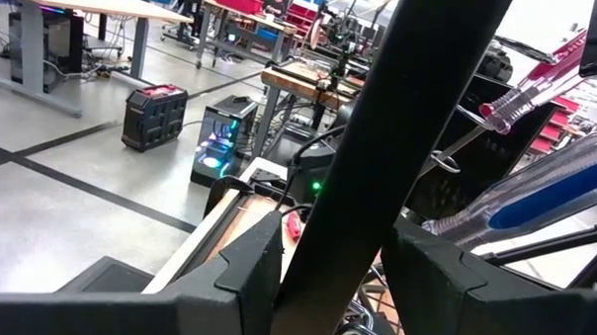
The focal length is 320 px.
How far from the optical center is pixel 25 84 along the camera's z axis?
2.25 m

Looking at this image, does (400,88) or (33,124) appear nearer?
(400,88)

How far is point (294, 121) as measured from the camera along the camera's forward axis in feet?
10.17

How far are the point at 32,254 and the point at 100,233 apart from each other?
0.24 meters

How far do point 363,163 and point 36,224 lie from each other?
1.72 meters

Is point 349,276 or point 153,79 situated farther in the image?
point 153,79

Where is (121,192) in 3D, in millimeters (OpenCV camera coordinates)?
(-949, 132, 1722)

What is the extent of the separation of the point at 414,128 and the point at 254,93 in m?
4.03

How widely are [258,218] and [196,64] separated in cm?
404.4

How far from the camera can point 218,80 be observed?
394.7 cm

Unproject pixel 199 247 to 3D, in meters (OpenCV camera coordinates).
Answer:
(-0.149, 0.120, 0.481)

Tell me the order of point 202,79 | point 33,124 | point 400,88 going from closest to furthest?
point 400,88
point 33,124
point 202,79

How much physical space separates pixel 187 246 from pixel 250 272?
1.480 feet

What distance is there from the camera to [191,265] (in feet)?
1.46

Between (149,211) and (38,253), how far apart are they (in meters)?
0.49

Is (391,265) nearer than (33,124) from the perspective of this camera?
Yes

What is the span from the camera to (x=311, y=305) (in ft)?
0.32

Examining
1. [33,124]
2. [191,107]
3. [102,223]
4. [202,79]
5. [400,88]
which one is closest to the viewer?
[400,88]

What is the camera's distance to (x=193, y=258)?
1.508ft

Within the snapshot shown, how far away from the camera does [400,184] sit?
0.08 m

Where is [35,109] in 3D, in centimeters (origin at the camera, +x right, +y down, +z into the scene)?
(-176.7, -39.1, 216.7)

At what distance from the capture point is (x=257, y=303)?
0.07 meters

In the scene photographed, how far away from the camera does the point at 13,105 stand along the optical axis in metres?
2.12
